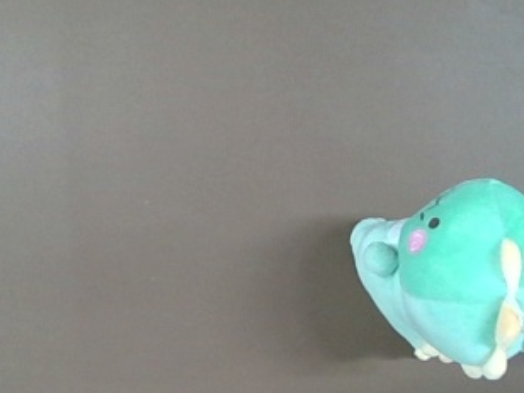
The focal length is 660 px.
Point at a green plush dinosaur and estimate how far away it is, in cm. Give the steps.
Position in the image: (465, 276)
Edge pixels: (436, 198), (502, 375)
Span in pixels = √((502 − 436)² + (375 − 198)²) = 189 px
Real span ≈ 12.4 cm
Depth = focal length × real span / span in pixels = 660 × 12.4 / 189 = 43.3 cm
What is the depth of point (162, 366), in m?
0.611
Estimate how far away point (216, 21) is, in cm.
57.7
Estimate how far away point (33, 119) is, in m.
0.593
